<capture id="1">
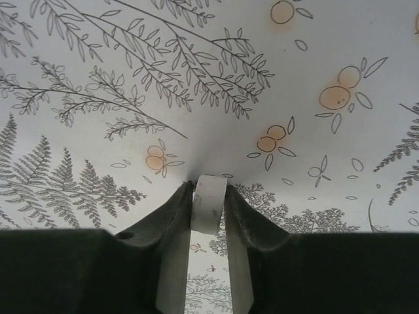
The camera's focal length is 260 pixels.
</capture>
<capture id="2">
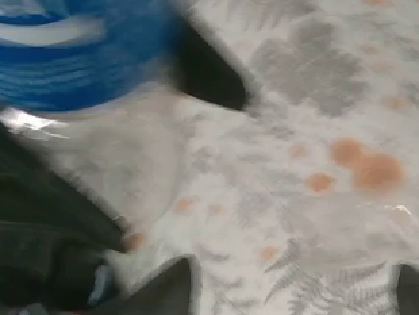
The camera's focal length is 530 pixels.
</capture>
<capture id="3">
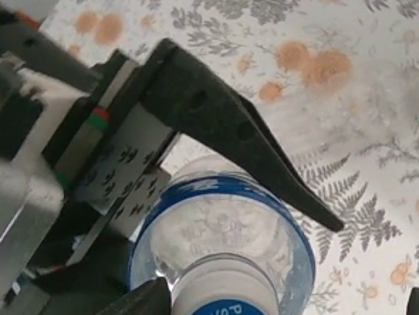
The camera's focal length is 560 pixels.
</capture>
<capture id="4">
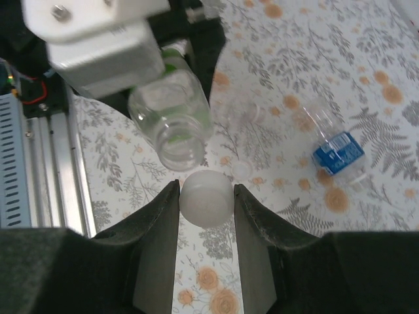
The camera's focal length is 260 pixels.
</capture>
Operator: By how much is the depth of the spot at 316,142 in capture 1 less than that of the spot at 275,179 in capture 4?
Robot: 297 mm
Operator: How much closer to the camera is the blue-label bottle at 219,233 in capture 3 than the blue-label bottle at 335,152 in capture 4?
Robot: 206 mm
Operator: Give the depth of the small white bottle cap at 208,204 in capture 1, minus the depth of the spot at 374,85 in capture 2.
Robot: -372 mm
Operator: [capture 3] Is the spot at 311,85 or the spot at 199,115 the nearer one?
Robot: the spot at 199,115
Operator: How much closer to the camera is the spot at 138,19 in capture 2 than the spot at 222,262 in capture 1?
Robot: 57 mm
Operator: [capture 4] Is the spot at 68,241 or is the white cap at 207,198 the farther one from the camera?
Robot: the white cap at 207,198
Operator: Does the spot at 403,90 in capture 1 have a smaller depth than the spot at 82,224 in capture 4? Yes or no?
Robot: yes
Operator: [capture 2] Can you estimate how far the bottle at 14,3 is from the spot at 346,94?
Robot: 438 mm
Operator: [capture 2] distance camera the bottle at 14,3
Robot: 124 mm
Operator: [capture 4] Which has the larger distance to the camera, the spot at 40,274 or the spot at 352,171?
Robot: the spot at 352,171
